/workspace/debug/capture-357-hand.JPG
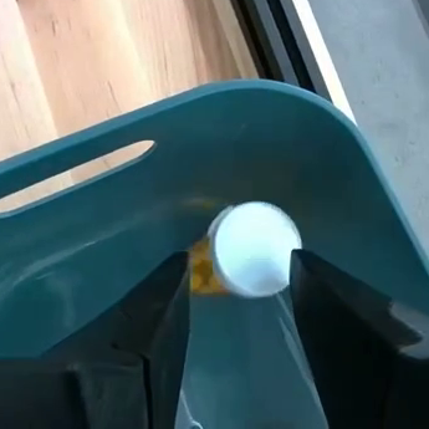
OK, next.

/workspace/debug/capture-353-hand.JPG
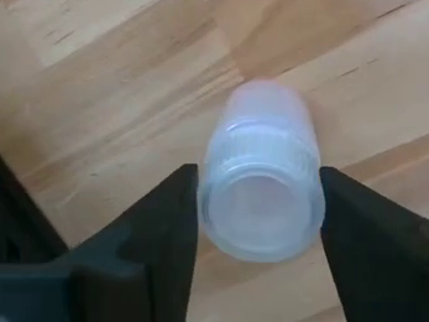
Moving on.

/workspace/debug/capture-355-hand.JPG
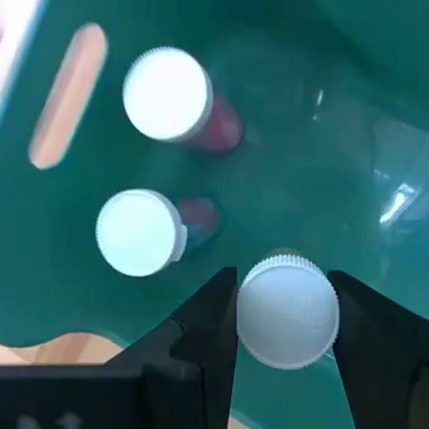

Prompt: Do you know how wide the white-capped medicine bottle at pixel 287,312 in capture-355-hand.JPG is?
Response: My estimate is 0.027 metres.

